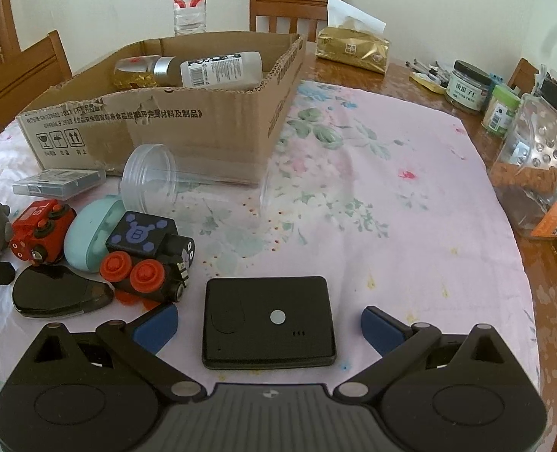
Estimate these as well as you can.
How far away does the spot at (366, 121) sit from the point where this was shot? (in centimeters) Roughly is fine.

30cm

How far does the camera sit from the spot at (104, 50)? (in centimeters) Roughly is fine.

117cm

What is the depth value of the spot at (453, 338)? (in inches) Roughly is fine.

3in

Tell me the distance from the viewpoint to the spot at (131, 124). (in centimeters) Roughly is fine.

18cm

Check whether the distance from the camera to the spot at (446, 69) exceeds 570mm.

yes

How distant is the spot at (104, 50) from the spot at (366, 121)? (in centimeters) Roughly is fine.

166cm

